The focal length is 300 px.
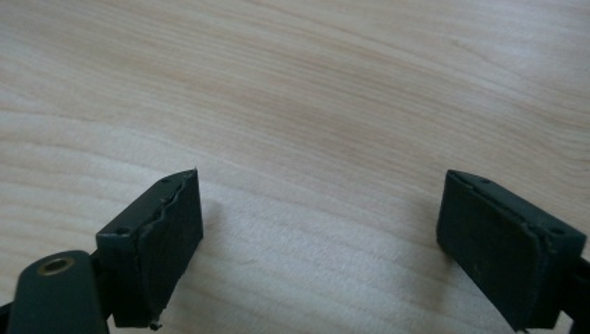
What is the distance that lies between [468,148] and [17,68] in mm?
195

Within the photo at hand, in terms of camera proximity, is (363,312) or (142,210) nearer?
(142,210)

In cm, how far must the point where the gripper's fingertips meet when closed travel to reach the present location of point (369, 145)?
2.5

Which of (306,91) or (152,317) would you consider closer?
(152,317)

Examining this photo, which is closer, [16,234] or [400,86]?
[16,234]

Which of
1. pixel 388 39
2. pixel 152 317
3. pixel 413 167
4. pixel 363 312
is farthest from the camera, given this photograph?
pixel 388 39

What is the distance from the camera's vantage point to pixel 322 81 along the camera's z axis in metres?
0.130

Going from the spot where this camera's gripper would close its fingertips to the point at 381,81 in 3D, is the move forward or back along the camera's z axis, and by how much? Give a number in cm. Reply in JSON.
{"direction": "forward", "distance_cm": 1.8}

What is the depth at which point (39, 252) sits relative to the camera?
0.327 ft

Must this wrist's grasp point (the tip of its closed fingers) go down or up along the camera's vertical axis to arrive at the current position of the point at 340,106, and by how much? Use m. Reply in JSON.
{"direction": "up", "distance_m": 0.031}

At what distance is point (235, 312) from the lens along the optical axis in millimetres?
92

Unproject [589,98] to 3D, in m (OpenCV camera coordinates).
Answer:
(0.124, -0.029, 0.127)

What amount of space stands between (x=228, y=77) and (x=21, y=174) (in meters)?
0.086

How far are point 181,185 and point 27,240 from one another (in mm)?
69

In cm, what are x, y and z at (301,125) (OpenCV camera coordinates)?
(0.3, -1.6, 12.1)

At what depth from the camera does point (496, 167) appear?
11.3cm

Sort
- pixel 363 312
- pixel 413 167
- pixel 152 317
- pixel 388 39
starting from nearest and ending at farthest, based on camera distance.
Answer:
pixel 152 317
pixel 363 312
pixel 413 167
pixel 388 39

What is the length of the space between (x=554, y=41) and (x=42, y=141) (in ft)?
0.746

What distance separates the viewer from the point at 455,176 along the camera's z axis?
8.1cm

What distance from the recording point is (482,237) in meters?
0.071

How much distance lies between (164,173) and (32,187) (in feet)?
0.156

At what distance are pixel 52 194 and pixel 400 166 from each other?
127 millimetres

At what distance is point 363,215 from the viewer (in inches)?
4.14

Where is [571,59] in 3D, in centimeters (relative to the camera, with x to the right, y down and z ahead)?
(12.5, -4.9, 13.6)

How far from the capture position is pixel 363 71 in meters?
0.133

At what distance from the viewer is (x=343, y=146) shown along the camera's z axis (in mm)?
117

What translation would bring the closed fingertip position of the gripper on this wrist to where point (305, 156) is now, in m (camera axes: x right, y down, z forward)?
(-0.005, -0.010, 0.002)
